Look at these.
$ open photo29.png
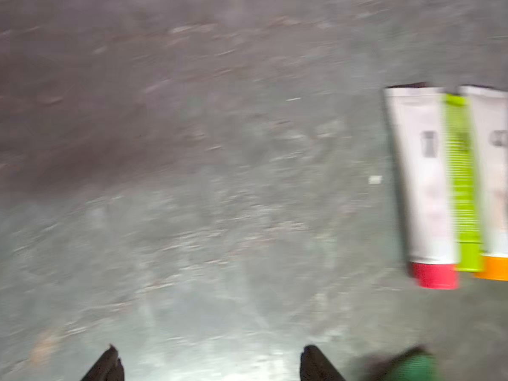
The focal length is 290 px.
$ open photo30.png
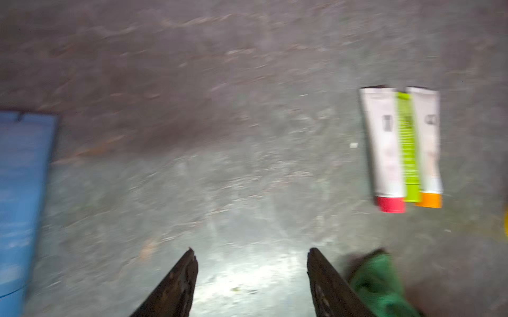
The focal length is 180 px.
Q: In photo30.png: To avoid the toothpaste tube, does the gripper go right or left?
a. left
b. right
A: a
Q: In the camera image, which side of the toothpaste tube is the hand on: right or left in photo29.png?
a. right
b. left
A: b
